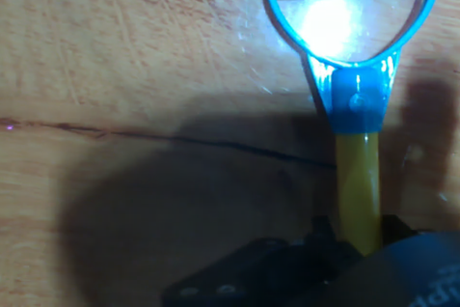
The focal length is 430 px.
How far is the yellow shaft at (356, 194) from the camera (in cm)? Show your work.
Actual size ≈ 1.7 cm
Opposite edges: (339, 195), (379, 193)
Apparent size = √((379 - 339)² + (195 - 193)²) = 40 px
Distance = focal length × actual size / apparent size = 430 × 1.7 / 40 = 18.3 cm
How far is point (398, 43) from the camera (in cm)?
19.4
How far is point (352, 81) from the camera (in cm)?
18.4
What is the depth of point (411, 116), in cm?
21.4
